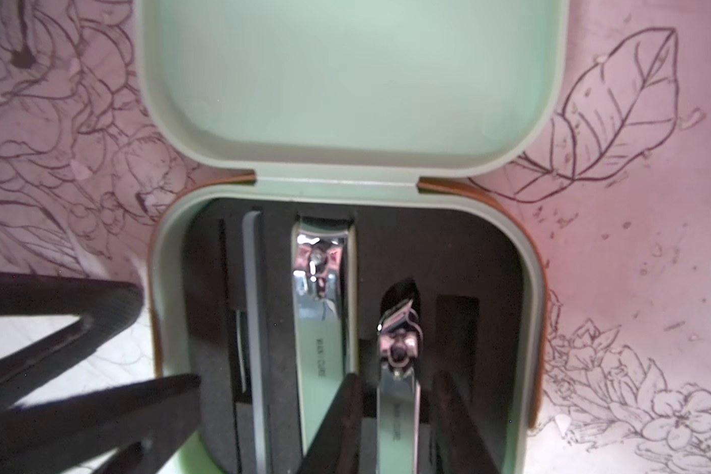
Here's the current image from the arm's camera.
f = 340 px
Looking at the gripper, you'd find the open case at (531, 322) off to the right in this shot.
Measured from the gripper's fingertips, the closer of the file and the small clipper at (397, 423) is the small clipper.
In image coordinates, the large clipper at (322, 322) lies on the following side of the gripper: left.
